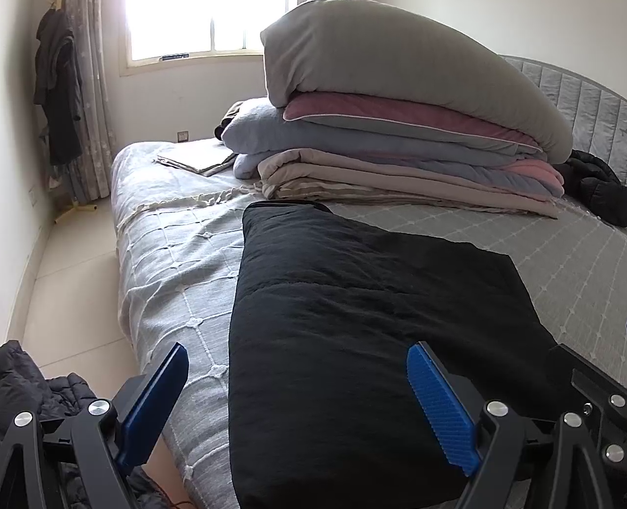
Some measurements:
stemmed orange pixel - Not in view
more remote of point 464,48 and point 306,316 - Point 464,48
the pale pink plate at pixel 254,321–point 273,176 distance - Not in frame
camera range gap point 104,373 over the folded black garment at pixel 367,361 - 0.532 m
